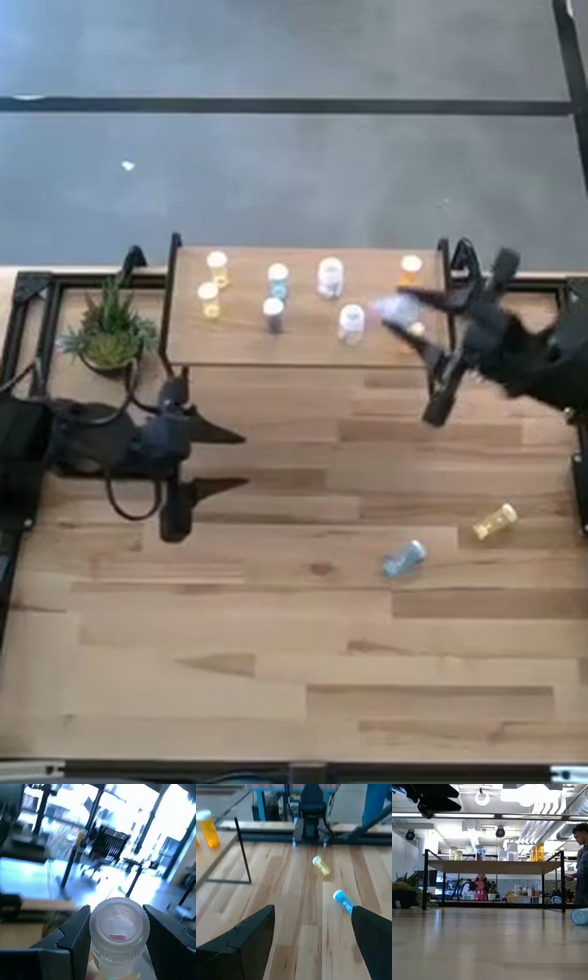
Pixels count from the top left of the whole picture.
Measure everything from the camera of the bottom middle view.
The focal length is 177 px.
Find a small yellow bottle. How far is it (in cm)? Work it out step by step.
Location: (322, 866)
Opposite edges: (314, 857), (329, 874)
Size in the image = sqrt((329 - 314)^2 + (874 - 857)^2) = 23 px
True size ≈ 6.7 cm
Distance = focal length * true size / size in the image = 177 * 6.7 / 23 = 51.6 cm
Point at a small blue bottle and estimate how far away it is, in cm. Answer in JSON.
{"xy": [344, 901], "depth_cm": 40.4}
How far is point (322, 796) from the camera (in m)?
0.548
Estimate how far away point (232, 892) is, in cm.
45.2
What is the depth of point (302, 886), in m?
0.468
